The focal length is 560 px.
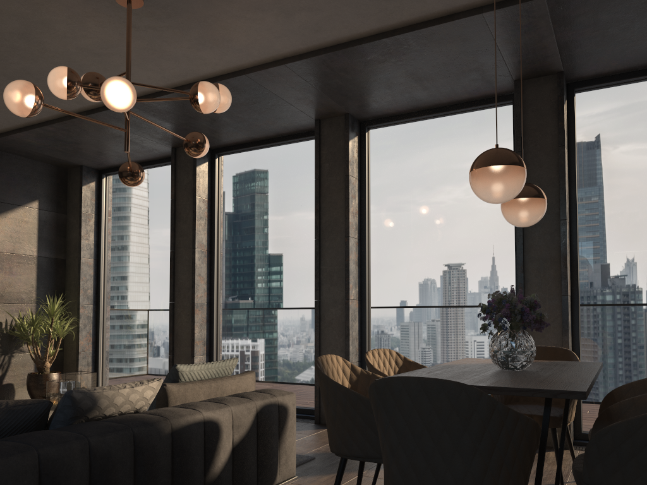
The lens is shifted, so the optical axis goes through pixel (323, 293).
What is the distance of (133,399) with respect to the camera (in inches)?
97.3

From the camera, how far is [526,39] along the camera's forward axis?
3.98m

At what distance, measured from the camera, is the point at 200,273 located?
6.31 meters

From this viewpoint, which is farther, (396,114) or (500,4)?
(396,114)

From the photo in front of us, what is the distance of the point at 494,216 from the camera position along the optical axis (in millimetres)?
4985

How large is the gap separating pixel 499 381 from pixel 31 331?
5764 millimetres

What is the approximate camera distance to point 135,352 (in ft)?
23.1

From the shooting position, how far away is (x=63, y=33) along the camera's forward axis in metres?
3.99

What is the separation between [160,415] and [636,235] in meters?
3.91

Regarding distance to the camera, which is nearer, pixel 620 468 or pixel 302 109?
pixel 620 468

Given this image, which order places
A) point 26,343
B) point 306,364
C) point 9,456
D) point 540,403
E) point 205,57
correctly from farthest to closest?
1. point 26,343
2. point 306,364
3. point 205,57
4. point 540,403
5. point 9,456

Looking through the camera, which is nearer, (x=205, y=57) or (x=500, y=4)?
(x=500, y=4)

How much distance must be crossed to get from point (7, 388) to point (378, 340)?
448cm

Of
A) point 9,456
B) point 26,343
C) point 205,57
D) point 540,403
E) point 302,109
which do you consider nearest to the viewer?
point 9,456

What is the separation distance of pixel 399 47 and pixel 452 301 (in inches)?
88.1

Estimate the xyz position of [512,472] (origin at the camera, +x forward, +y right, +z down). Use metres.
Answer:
(1.72, 0.58, 0.55)

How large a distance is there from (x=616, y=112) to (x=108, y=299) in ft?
20.0

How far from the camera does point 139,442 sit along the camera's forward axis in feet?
7.40

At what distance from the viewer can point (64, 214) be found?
24.1ft

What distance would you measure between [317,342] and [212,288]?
5.43ft

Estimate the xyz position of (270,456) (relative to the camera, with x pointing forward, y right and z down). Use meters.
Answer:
(3.04, -0.29, 0.89)

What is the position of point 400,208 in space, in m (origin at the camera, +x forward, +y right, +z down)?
(5.42, 0.75, -0.83)

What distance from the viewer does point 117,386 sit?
2.46m
